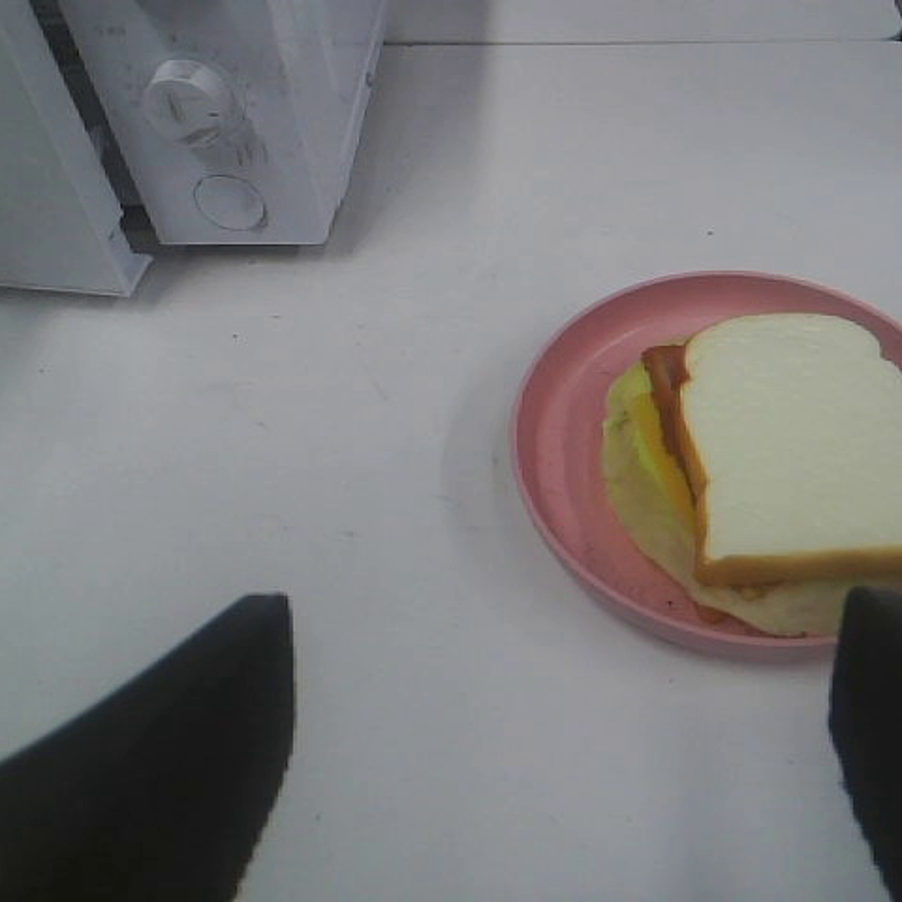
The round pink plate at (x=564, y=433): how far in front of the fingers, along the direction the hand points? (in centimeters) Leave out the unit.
30.9
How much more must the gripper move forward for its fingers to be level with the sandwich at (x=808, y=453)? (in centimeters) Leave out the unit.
24.6
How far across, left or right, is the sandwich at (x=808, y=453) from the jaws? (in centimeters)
right: 10.4
